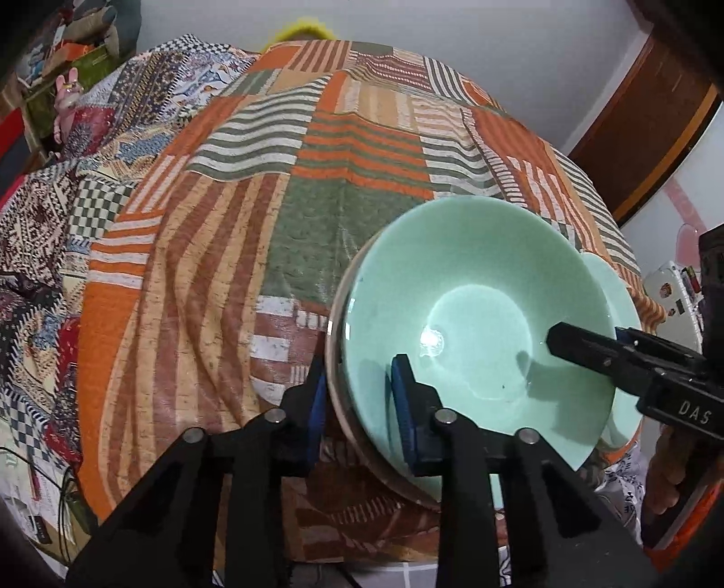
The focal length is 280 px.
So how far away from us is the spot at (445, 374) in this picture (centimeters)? 13.8 centimeters
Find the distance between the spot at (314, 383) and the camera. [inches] 3.8 inches
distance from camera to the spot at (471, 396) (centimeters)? 13.5 centimeters
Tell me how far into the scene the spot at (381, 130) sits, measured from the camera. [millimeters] 249 millimeters
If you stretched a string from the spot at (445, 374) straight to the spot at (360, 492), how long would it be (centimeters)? 7.4 centimeters
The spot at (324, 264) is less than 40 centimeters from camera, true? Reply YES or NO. YES
